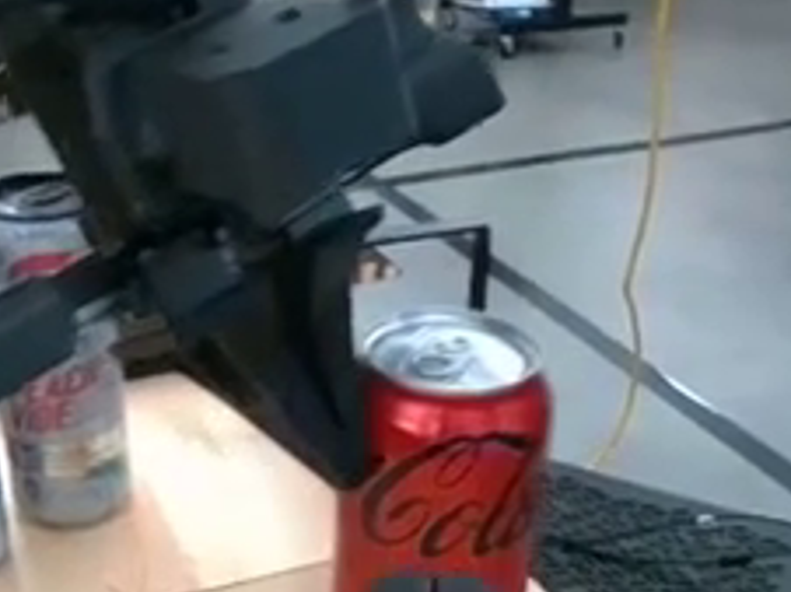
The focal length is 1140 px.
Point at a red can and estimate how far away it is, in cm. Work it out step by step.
Pixel: (446, 460)
Edge pixels: (373, 463), (540, 483)
Apparent span = sqrt((540 - 373)**2 + (483 - 463)**2) = 168 px
Actual span ~ 5.0 cm
Depth = focal length * actual span / apparent span = 1140 * 5.0 / 168 = 33.9 cm
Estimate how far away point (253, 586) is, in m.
0.43
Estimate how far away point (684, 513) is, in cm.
101.2
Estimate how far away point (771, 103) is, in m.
4.03
